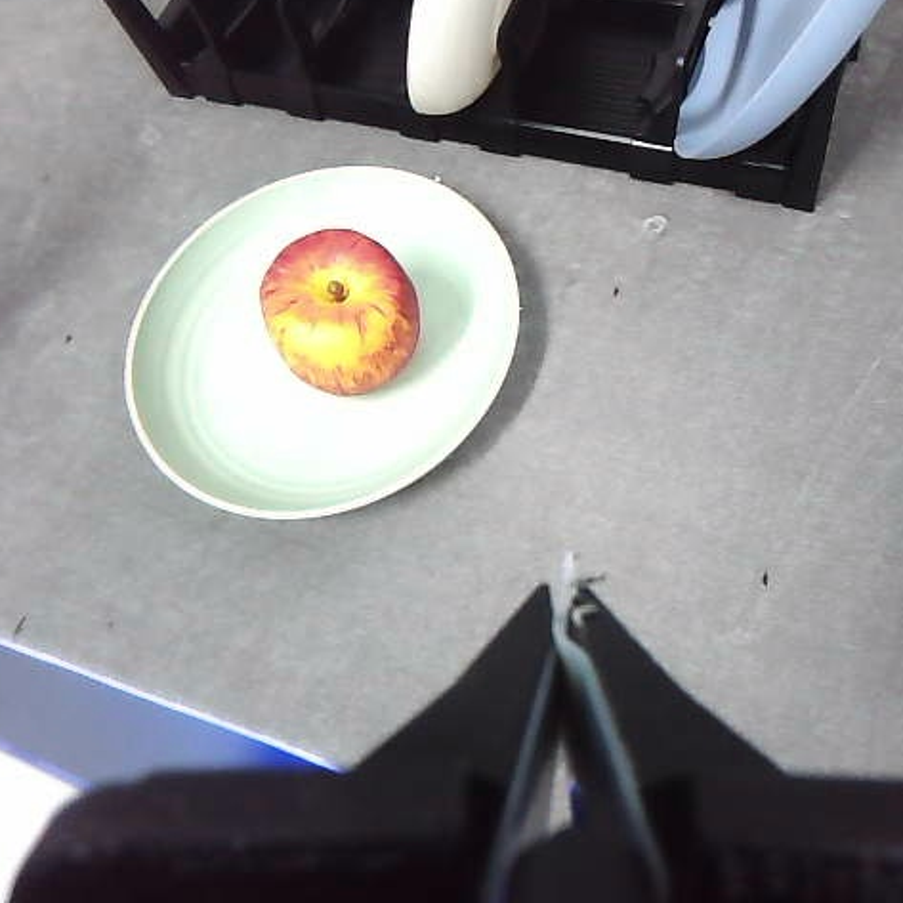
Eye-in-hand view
Is the rack at (590, 83)'s pixel x-coordinate greater than half the image width?
A. yes
B. no
Answer:
A
To centre the green plate at (251, 440) in view, should the wrist camera pan right or left?
A. left
B. right
Answer:
A
Which side should I shove the rack at (590, 83) from, left or right, so it slides out of the frame across the closer side edge?
A. left
B. right
Answer:
A
